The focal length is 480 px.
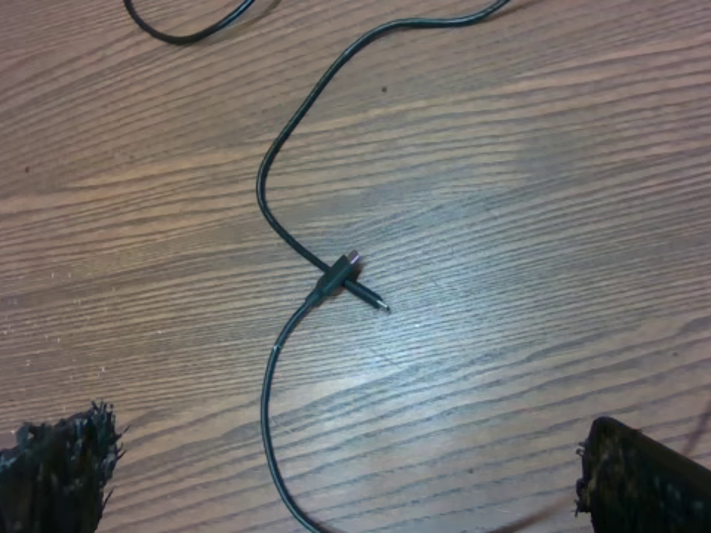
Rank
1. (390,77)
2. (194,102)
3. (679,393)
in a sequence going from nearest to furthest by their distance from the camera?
(679,393), (390,77), (194,102)

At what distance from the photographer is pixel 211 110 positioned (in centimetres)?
33.0

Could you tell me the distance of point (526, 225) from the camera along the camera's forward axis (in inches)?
10.90

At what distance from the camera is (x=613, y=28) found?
0.298 m

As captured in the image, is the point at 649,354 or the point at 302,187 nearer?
the point at 649,354

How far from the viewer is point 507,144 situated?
0.952ft

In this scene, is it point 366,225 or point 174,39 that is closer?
point 366,225

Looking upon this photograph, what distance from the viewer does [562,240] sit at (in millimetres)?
271

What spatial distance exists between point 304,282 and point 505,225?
0.403 feet

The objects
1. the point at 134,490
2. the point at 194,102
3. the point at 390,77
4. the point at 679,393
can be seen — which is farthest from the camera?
the point at 194,102

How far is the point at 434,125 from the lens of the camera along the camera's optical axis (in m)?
0.301

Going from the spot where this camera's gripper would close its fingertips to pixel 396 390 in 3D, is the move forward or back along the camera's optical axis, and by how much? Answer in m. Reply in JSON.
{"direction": "forward", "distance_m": 0.171}

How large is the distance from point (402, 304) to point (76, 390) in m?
0.209

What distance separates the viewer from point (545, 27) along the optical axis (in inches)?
12.01

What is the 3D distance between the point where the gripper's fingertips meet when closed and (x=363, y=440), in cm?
17.8

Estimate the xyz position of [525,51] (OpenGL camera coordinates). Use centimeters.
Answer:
(10.8, 13.7, -30.4)

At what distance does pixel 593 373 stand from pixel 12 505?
25.5 cm

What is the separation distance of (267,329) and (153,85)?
0.201 m

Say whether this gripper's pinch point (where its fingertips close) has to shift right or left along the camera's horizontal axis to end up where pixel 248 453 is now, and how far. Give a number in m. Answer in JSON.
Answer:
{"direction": "left", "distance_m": 0.060}

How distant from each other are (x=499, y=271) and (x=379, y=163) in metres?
0.099

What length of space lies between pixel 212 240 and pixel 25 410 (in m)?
0.158

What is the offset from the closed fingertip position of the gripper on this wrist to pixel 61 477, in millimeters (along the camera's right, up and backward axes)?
(-47, 0, 18)

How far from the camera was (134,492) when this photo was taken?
27.6 cm

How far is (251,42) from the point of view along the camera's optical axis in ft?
1.113

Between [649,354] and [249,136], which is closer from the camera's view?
[649,354]

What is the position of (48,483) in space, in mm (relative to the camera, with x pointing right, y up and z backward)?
(-48, -34, -74)

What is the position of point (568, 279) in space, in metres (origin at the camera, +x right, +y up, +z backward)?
(0.118, -0.007, -0.266)
